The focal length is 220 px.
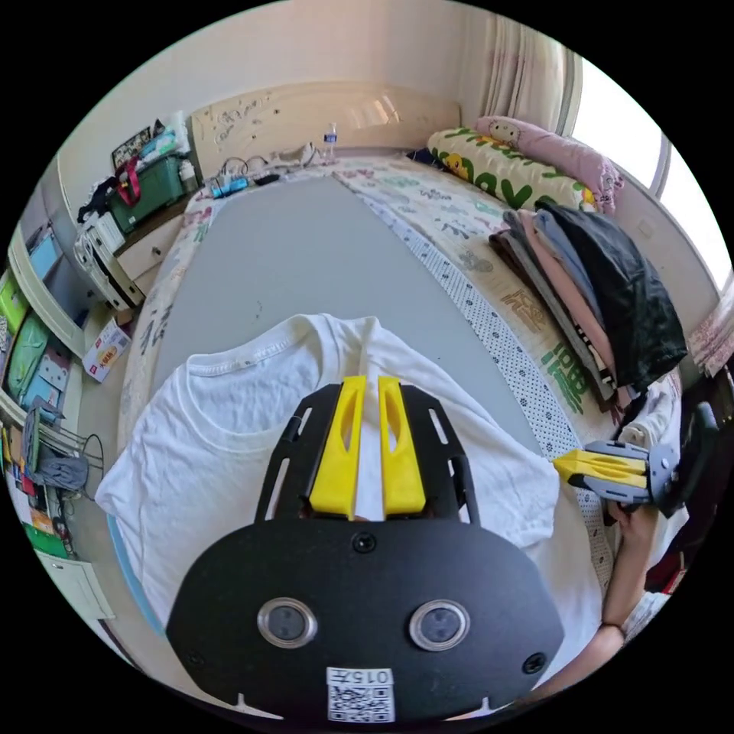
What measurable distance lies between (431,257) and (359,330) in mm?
258

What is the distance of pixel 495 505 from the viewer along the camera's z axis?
0.613 ft

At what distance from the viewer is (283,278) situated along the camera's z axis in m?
0.345

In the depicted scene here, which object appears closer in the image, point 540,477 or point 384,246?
point 540,477

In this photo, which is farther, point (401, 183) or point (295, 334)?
point (401, 183)

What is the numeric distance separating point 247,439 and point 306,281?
26.5cm

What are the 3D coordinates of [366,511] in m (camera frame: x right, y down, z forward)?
(-0.003, 0.137, 0.188)

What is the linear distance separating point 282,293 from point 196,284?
24.7 centimetres

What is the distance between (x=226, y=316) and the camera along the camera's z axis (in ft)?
0.997

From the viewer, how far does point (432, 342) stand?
0.284m

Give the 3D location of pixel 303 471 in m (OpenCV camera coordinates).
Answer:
(-0.024, 0.034, 0.069)

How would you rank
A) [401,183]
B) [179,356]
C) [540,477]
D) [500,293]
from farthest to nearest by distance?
[401,183] → [500,293] → [179,356] → [540,477]

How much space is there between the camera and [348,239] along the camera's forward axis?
40.9cm

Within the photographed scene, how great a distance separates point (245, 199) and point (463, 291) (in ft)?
3.125

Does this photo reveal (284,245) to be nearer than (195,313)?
No

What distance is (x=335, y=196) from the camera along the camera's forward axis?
1.868ft

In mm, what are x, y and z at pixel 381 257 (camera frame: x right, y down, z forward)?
(23, -224, 376)

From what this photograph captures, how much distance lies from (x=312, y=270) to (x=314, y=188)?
2.011 feet

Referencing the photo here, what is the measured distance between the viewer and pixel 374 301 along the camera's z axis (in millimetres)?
317

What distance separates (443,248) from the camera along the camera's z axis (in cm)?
41.0

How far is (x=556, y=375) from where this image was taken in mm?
276

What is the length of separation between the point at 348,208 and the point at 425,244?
0.926 feet

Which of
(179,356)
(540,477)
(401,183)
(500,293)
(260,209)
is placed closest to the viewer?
(540,477)
